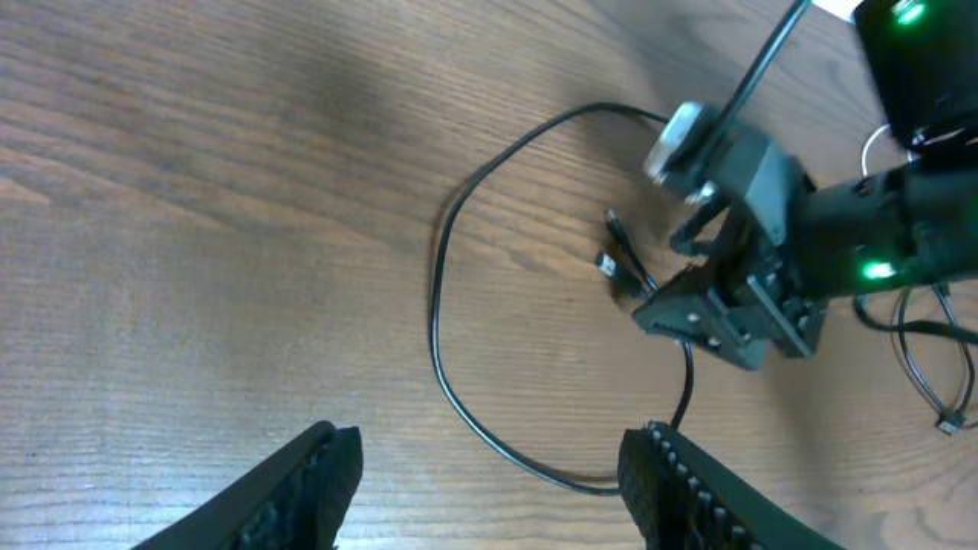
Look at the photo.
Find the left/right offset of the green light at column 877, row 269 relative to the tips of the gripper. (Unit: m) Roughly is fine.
0.18 metres to the right

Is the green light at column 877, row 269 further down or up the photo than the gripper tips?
up

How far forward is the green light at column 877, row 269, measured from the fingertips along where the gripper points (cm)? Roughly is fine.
13 centimetres

